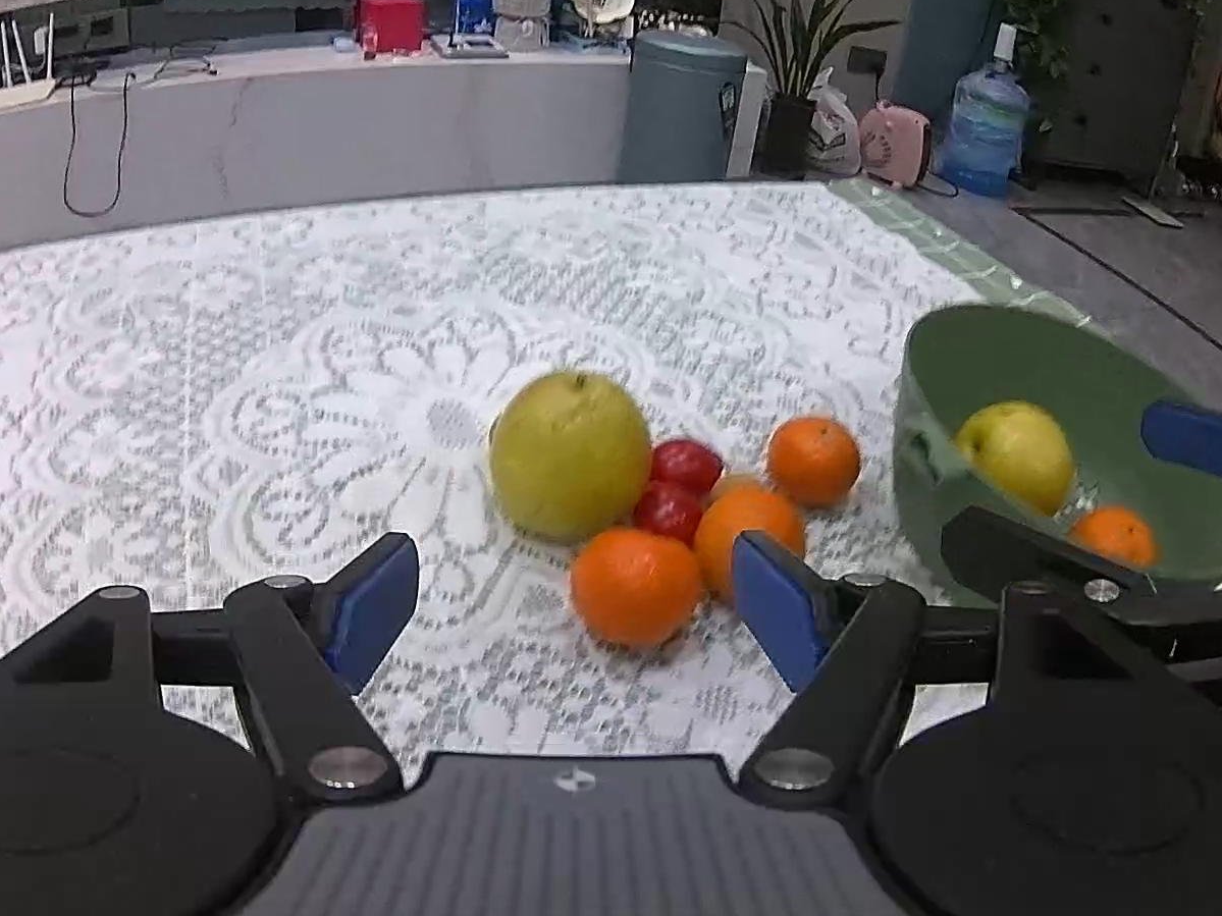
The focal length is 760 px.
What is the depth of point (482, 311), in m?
0.454
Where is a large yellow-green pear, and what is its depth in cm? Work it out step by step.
Location: (571, 455)
Endpoints: (554, 543), (583, 371)
Size in pixels = √((583 − 554)² + (543 − 371)²) = 174 px
True size ≈ 6.7 cm
Depth = focal length × true size / size in pixels = 760 × 6.7 / 174 = 29.3 cm
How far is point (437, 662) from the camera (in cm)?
25.1
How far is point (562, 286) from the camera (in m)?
0.491
